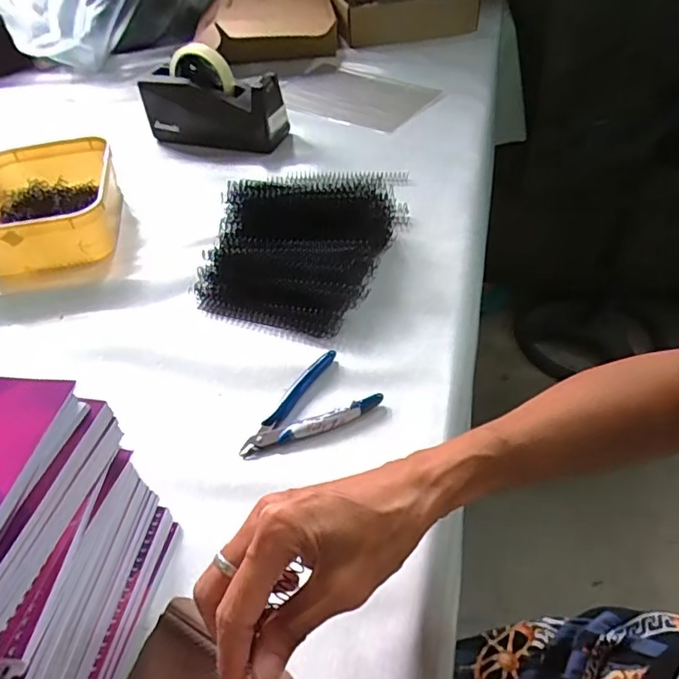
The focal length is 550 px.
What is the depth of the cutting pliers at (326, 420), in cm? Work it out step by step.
Edges: (336, 353), (243, 458)
Actual size parallel to the image plane ≈ 11.4 cm
Size in the image = sqrt((336 - 243)^2 + (458 - 353)^2) = 140 px
Depth = focal length * actual size / size in the image = 550 * 11.4 / 140 = 44.8 cm
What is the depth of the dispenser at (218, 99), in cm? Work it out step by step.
Edges: (138, 87), (285, 104)
Actual size parallel to the image plane ≈ 21.4 cm
Size in the image = sqrt((285 - 138)^2 + (104 - 87)^2) = 148 px
Depth = focal length * actual size / size in the image = 550 * 21.4 / 148 = 79.5 cm
